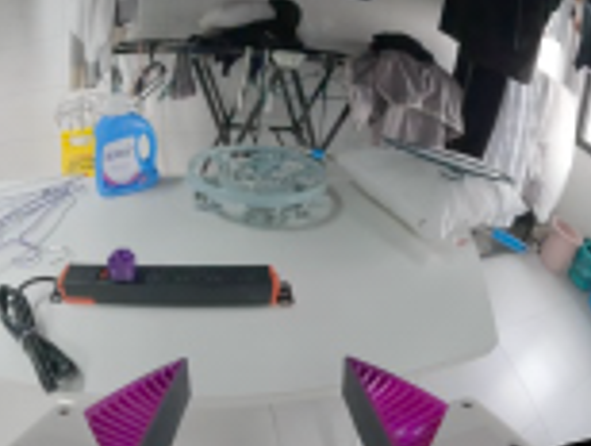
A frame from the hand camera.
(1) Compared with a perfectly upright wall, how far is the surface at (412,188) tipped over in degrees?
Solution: 49 degrees
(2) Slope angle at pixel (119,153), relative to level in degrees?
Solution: 90 degrees
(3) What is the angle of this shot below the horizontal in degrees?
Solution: 30 degrees
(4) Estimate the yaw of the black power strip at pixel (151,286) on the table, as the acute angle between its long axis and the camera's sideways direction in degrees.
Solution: 14 degrees
